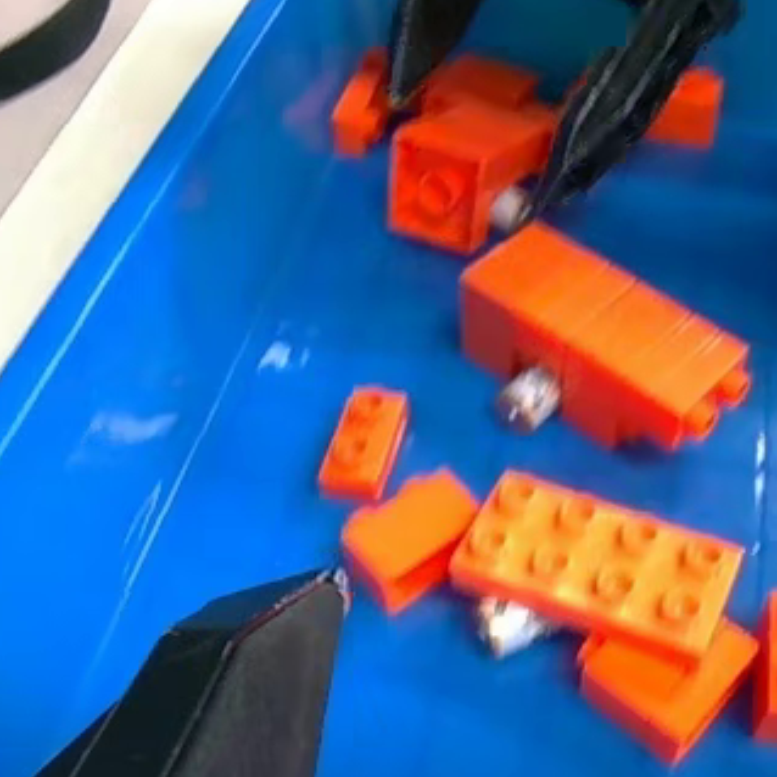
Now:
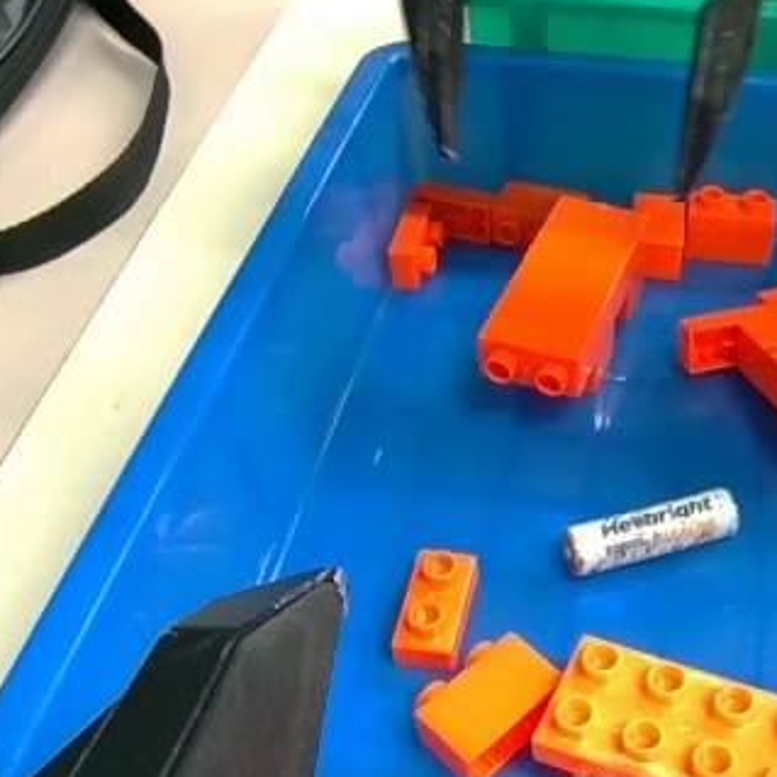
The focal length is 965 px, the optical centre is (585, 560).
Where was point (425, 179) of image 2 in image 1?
[374, 45]
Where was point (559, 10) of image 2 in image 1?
out of view
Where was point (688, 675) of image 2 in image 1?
[599, 510]
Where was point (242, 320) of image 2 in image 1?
[180, 155]
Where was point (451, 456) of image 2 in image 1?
[389, 312]
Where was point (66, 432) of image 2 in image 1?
[9, 275]
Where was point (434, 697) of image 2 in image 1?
[358, 525]
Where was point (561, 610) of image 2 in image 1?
[487, 456]
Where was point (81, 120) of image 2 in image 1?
out of view
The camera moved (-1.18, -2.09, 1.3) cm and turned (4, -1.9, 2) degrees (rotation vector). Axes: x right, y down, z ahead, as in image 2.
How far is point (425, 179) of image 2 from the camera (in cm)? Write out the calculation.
In image 1: (374, 45)
Lens distortion: too large to triangulate
Depth by eye ≈ 32.8 cm
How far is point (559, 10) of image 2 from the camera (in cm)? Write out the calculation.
In image 1: out of view, so can't triangulate
Depth by eye ≈ 30.5 cm
